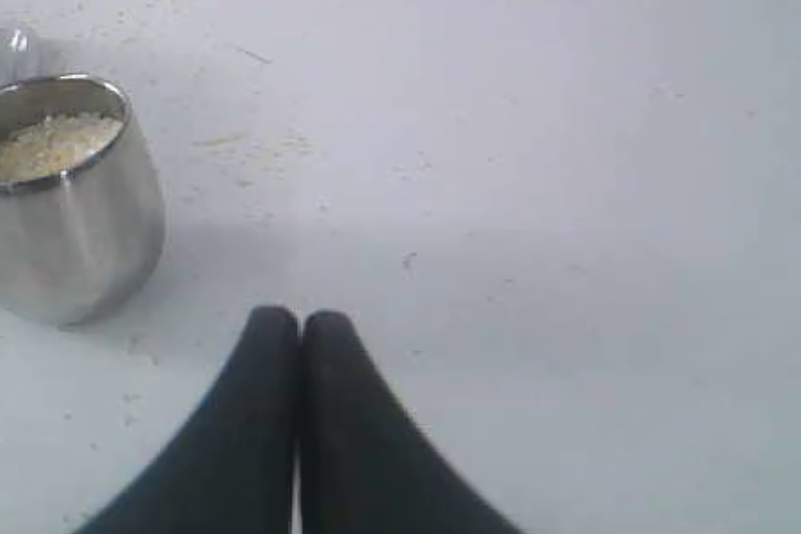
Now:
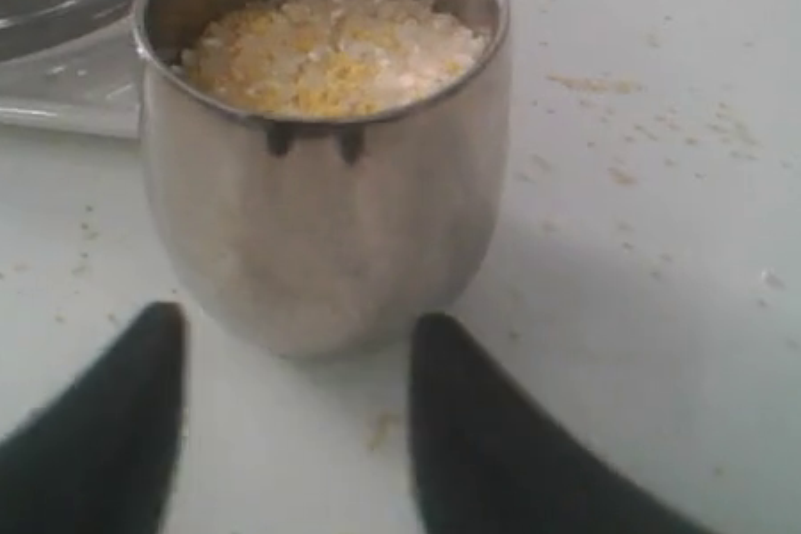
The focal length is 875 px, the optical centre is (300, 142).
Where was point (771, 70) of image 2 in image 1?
[314, 105]
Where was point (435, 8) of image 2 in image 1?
[101, 116]
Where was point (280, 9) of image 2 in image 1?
[16, 140]
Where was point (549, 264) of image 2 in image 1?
[210, 238]
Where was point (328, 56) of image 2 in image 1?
[48, 153]
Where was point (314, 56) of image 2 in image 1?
[40, 155]
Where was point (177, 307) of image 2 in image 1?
[2, 328]
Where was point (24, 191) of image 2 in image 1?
out of view
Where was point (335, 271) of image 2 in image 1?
[80, 254]
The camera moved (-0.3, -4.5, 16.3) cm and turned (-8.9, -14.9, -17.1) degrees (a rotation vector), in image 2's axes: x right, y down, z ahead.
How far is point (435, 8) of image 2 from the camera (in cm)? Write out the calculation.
In image 1: (101, 116)
Lens distortion: small
Corrected for the turn = (101, 116) rotated by (8.9, 14.9, 17.1) degrees = (364, -42)
Disparity in x = 364 − 435 = -71 px
Pixels from centre = 364 − 300 = 64 px
Depth = (focal length × move right − pixels from centre × move ahead) / disparity = (875 × (-0.3) − 64 × 16.3) / (-71) = (-262.5 − 1043.2) / (-71) = -1305.7 / (-71) = 18.4 cm
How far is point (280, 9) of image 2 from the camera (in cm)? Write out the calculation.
In image 1: (16, 140)
Lens distortion: small
Corrected for the turn = (16, 140) rotated by (8.9, 14.9, 17.1) degrees = (280, -41)
Disparity in y = -41 − 9 = -50 px
Pixels from centre = -41 − 142 = -183 px
Depth = (focal length × move down − pixels from centre × move ahead) / disparity = (875 × (-4.5) − (-183) × 16.3) / (-50) = (-3937.5 − (-2982.9)) / (-50) = -954.6 / (-50) = 19.1 cm
